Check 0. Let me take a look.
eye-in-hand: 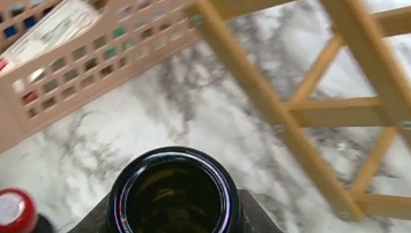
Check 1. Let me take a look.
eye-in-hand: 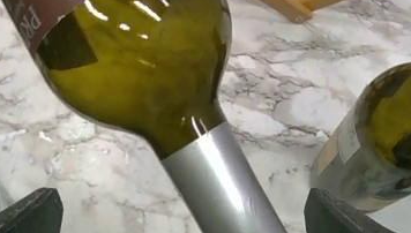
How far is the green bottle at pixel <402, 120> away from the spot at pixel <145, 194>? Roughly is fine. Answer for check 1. Approx. 27 centimeters
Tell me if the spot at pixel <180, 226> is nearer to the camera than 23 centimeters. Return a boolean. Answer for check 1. False
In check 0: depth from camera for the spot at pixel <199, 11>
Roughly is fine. Approx. 34 centimeters
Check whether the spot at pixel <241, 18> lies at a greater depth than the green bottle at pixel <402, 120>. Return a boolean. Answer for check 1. True
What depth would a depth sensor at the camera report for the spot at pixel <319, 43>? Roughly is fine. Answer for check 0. Approx. 54 centimeters
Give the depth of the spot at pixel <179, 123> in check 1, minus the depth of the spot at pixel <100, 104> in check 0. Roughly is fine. -32 centimeters
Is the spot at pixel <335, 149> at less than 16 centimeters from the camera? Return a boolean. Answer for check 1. False
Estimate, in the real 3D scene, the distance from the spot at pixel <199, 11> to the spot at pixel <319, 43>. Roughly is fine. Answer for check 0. Approx. 24 centimeters
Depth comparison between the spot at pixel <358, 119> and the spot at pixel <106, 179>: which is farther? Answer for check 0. The spot at pixel <106, 179>
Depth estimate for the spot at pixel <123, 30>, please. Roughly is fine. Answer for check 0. Approx. 46 centimeters
